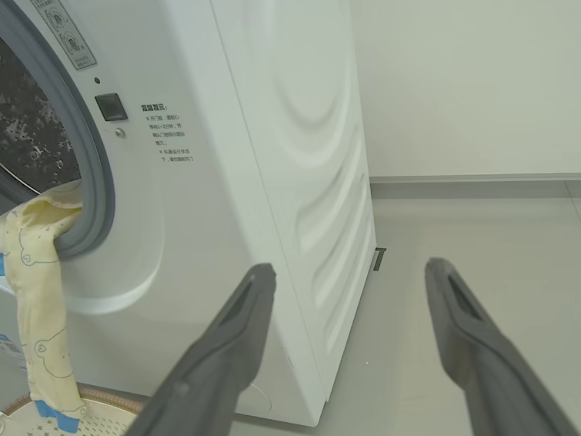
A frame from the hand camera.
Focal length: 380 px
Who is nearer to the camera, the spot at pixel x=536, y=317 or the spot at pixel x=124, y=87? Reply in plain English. Of the two, the spot at pixel x=536, y=317 and the spot at pixel x=124, y=87, the one nearest the camera is the spot at pixel x=124, y=87.
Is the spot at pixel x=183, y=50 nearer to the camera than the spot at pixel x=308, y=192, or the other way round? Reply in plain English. Comparing the spot at pixel x=308, y=192 and the spot at pixel x=183, y=50, the smaller distance from the camera belongs to the spot at pixel x=183, y=50.
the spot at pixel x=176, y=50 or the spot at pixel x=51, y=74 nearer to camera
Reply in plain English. Of the spot at pixel x=176, y=50 and the spot at pixel x=51, y=74, the shallower in depth is the spot at pixel x=176, y=50.
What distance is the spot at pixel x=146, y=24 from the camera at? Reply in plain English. The spot at pixel x=146, y=24 has a depth from the camera of 268 mm.
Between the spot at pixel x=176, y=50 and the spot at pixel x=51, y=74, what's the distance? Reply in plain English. The estimated distance from the spot at pixel x=51, y=74 to the spot at pixel x=176, y=50 is 138 mm.
